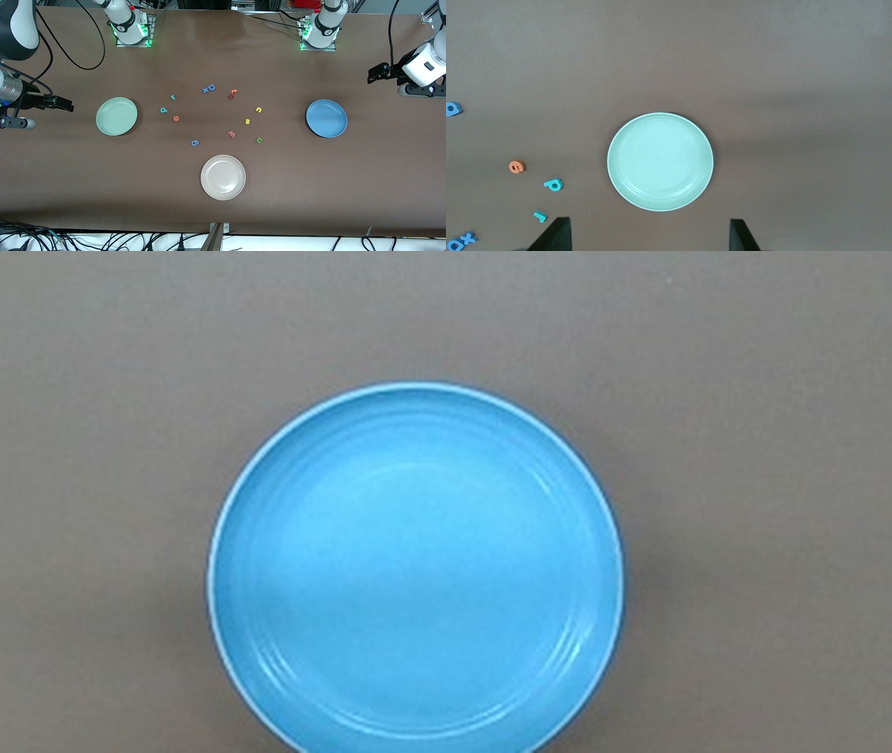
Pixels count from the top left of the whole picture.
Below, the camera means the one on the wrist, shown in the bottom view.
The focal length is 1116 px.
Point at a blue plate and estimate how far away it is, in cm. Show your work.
Position in the image: (419, 585)
Endpoints: (207, 585), (623, 585)
Size in pixels = 623 - 207 = 416 px
Physical size ≈ 19.7 cm
Distance = focal length * physical size / size in pixels = 1116 * 19.7 / 416 = 52.8 cm
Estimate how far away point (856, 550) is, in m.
0.548
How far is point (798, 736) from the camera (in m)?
0.575
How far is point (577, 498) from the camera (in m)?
0.524
